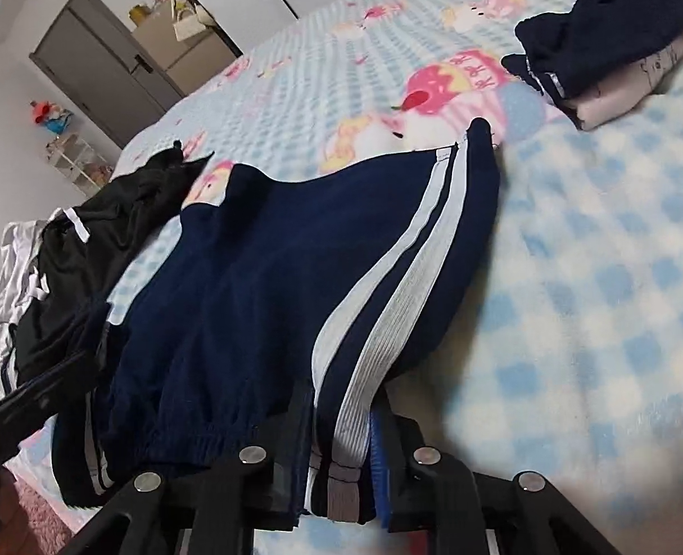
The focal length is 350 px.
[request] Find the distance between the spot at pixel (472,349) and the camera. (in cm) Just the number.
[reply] 12.6
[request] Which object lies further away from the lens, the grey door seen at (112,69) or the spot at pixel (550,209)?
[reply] grey door seen at (112,69)
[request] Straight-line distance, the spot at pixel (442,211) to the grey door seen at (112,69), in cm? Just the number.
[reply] 311.4
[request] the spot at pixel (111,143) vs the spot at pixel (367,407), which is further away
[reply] spot at pixel (111,143)
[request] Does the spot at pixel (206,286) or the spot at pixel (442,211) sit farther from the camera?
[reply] spot at pixel (206,286)
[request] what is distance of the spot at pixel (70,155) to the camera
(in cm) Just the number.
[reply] 195.4
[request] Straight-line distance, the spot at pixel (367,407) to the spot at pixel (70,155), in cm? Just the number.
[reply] 298.2
